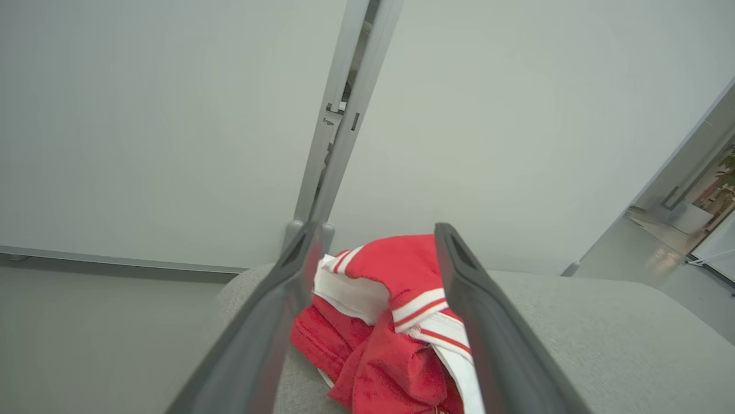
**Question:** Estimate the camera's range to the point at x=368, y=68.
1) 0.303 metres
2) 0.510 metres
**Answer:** 2)

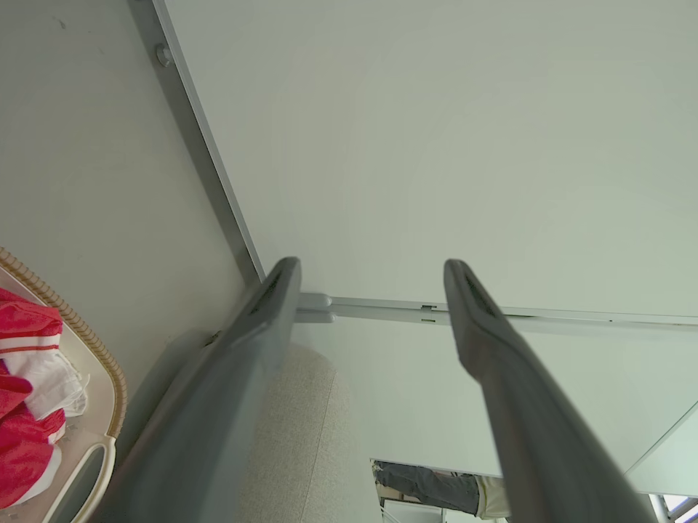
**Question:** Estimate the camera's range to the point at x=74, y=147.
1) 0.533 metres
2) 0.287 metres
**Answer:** 1)

